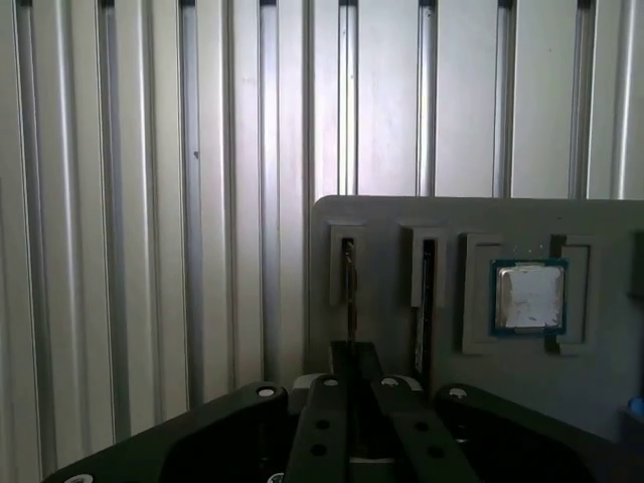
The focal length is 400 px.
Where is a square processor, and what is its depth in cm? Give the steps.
Pixel: (528, 287)
Endpoints: (492, 297), (565, 297)
Size in the image = 565 − 492 = 73 px
Physical size ≈ 3.5 cm
Depth = focal length × physical size / size in the image = 400 × 3.5 / 73 = 19.2 cm
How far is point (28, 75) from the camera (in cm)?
19.6
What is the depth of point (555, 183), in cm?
20.0
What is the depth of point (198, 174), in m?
0.200
